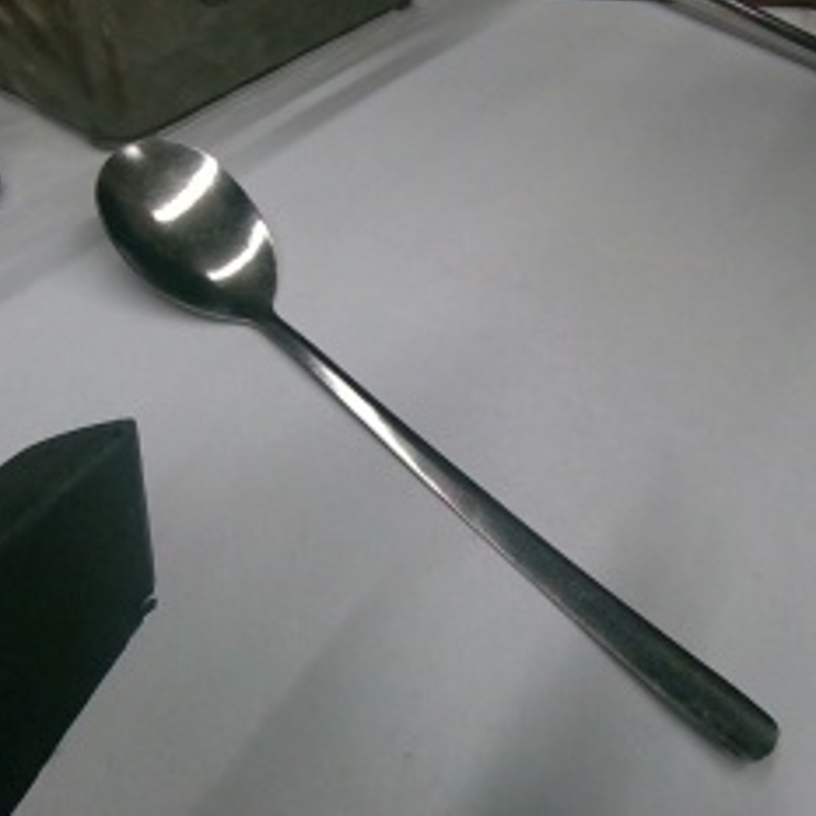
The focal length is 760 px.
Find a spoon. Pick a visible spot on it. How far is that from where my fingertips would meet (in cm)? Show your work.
Where the fingertips would meet: at (506, 446), depth ≈ 11.4 cm
Spoon: at (400, 432), depth ≈ 16.4 cm
Forward = object depth - fingertip depth = 16.4 - 11.4 = 5.0 cm
Right of the fingertips ≈ -1.8 cm
Down from the fingertips ≈ 0.0 cm
Distance = sqrt(forward^2 + right^2 + down^2) = sqrt(5.0^2 + (-1.8)^2 + 0.0^2) = 5.3 cm
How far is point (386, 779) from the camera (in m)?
0.121
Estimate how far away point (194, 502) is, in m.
0.148
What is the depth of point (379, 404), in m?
0.168
